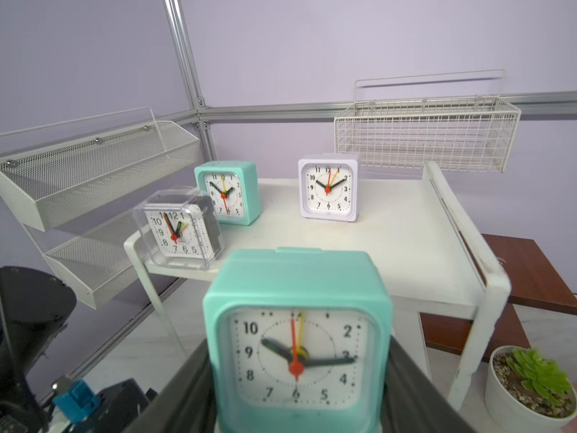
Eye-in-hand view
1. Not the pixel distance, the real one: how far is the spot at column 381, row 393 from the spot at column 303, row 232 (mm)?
173 millimeters
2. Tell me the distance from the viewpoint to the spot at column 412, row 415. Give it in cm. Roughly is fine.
7 centimeters
